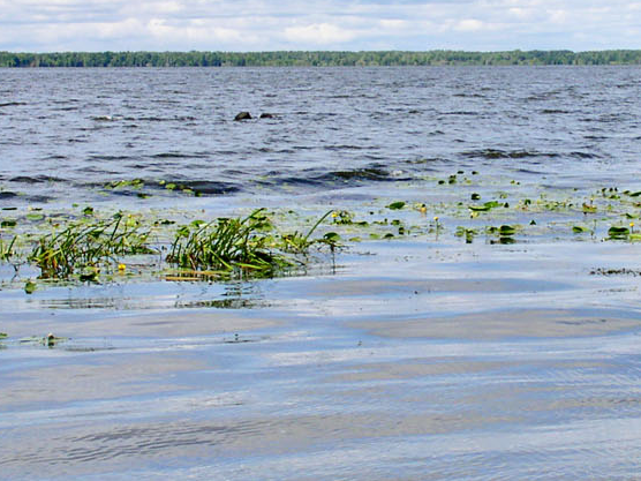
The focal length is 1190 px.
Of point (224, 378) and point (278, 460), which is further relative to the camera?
point (224, 378)

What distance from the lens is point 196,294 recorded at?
496 inches

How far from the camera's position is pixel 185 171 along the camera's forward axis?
2975cm

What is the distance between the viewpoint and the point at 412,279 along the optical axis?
13.4m

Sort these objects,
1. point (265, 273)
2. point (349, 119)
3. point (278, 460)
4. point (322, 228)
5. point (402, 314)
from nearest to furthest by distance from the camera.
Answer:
1. point (278, 460)
2. point (402, 314)
3. point (265, 273)
4. point (322, 228)
5. point (349, 119)

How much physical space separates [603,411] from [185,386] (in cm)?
289

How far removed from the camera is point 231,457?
6549mm

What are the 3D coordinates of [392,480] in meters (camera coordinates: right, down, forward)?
(0.36, 1.21, 5.98)

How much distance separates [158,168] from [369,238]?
14.1 m

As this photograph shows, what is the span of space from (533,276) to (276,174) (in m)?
16.1

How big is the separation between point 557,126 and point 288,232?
33.4 m

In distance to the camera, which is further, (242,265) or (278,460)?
(242,265)

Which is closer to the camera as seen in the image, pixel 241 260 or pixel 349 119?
pixel 241 260

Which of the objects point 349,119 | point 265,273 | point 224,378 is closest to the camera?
point 224,378

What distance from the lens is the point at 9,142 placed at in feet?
132

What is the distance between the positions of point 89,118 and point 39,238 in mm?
40293

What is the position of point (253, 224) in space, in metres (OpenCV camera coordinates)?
(-0.79, -0.19, 14.40)

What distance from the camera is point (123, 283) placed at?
13.5 m

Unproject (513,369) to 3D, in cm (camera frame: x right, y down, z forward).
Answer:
(141, 94, 858)

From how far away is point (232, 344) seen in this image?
985 cm

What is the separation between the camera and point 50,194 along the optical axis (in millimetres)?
25309

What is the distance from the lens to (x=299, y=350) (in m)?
9.55

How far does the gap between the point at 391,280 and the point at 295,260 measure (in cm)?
195
